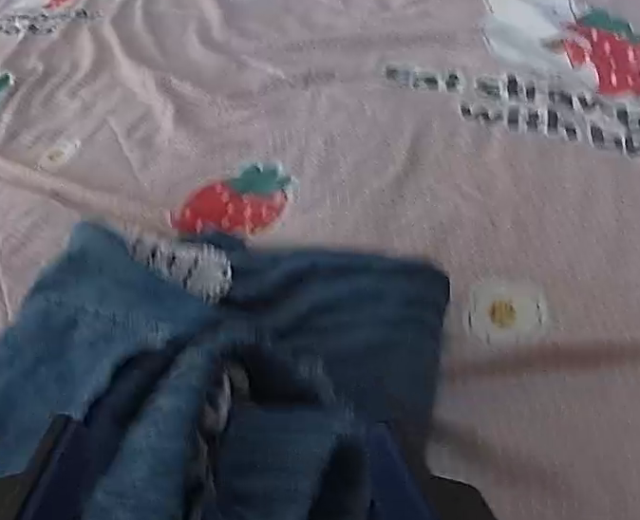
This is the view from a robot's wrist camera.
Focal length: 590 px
Q: is the spot at pixel (x=409, y=467) more distant from the lens than the spot at pixel (x=124, y=510)
A: no
Q: is the spot at pixel (x=56, y=211) more distant from the lens than the spot at pixel (x=552, y=406)
A: yes
Q: is the spot at pixel (x=162, y=450) more distant from the lens than the spot at pixel (x=108, y=70)
A: no
Q: Say the depth of the spot at pixel (x=239, y=361).
A: ~165 millimeters
Q: How far from the spot at pixel (x=239, y=361) is the spot at pixel (x=162, y=450)?
A: ~36 millimeters
